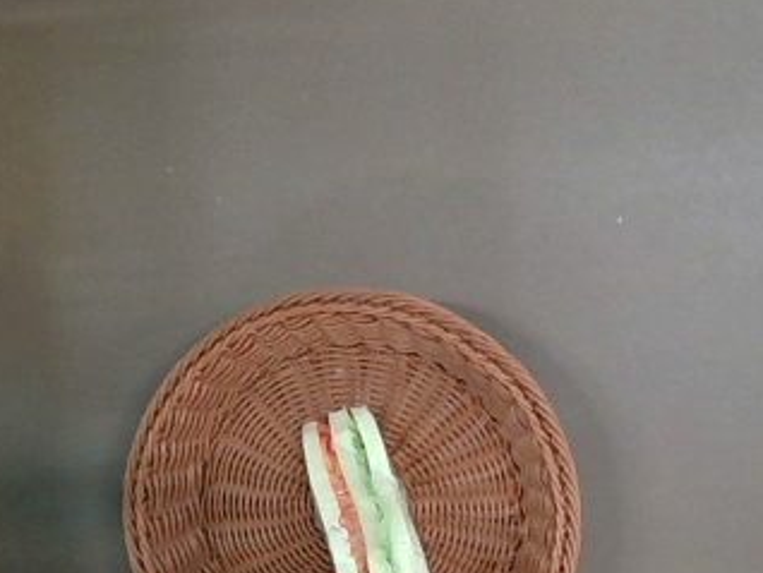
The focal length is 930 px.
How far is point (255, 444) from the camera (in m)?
0.632
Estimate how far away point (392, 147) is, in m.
0.614
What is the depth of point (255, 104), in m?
0.614
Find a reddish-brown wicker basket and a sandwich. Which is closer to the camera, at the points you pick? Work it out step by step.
Reddish-brown wicker basket: at (209, 552), depth ≈ 64.0 cm
Sandwich: at (363, 523), depth ≈ 55.1 cm
Depths: 55.1 < 64.0
Closer: sandwich
